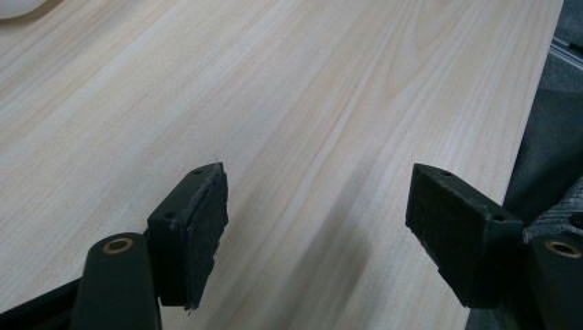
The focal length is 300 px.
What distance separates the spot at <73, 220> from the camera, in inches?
It's about 4.5 inches away.
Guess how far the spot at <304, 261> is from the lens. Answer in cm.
About 11.9 centimeters from the camera.
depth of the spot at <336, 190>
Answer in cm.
Roughly 13.2 centimeters from the viewpoint.
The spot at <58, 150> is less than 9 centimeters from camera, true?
no
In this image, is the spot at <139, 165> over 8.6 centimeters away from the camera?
yes
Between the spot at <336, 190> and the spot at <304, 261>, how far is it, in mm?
Straight line: 34 millimeters.
